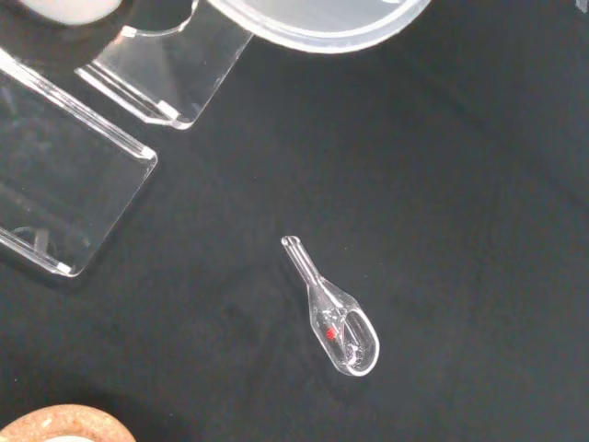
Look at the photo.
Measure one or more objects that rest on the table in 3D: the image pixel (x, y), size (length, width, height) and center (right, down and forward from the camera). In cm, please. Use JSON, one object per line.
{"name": "clear glass scoop", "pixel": [346, 334], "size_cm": [10.6, 3.1, 2.4], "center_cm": [2.3, 5.8, 38.6]}

